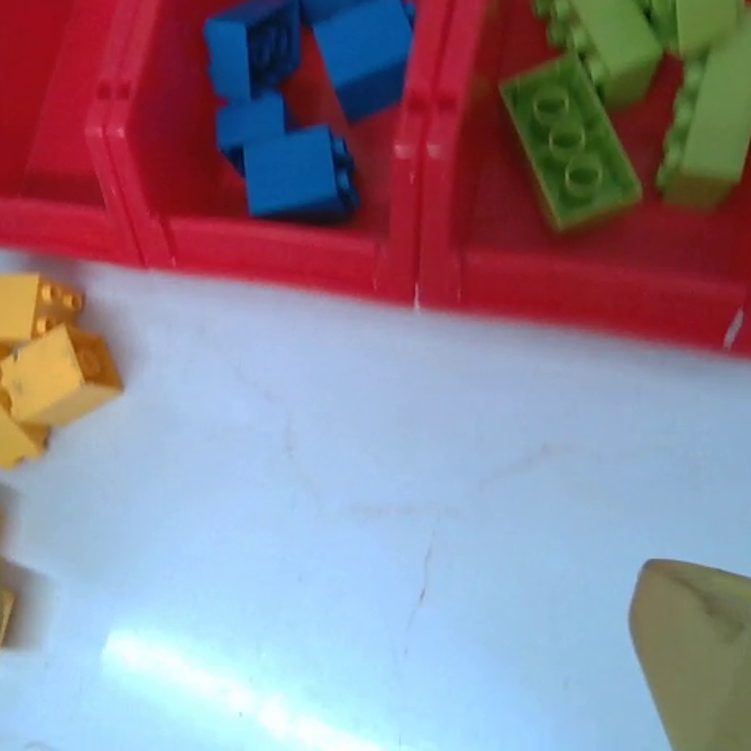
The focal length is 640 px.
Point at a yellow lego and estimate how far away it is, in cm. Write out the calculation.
Location: (15, 307)
Edges: (25, 274), (25, 341)
Span in pixels = 341 − 274 = 67 px
Actual span ≈ 3.2 cm
Depth = focal length × actual span ÷ span in pixels = 640 × 3.2 ÷ 67 = 30.6 cm
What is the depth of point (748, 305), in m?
0.202
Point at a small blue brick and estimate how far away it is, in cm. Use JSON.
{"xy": [251, 38], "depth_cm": 27.5}
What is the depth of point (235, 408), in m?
0.293
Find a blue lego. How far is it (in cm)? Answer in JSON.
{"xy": [302, 171], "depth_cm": 26.5}
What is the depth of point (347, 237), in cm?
24.1
